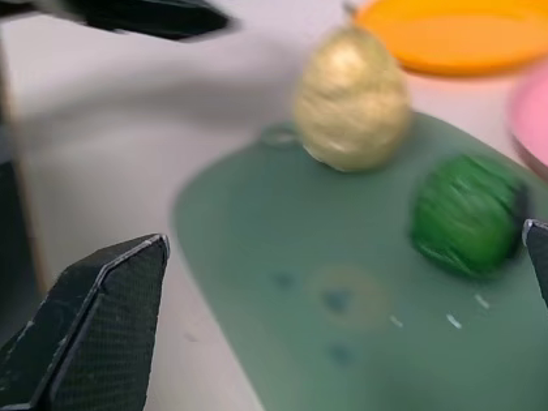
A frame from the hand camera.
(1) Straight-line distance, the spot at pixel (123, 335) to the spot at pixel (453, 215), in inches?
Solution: 7.1 inches or so.
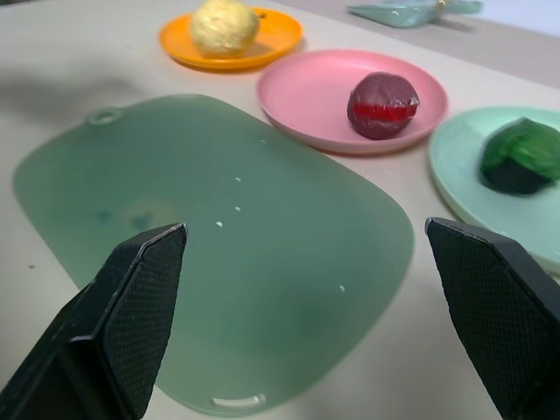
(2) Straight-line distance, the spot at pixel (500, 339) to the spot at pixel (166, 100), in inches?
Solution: 14.9 inches or so.
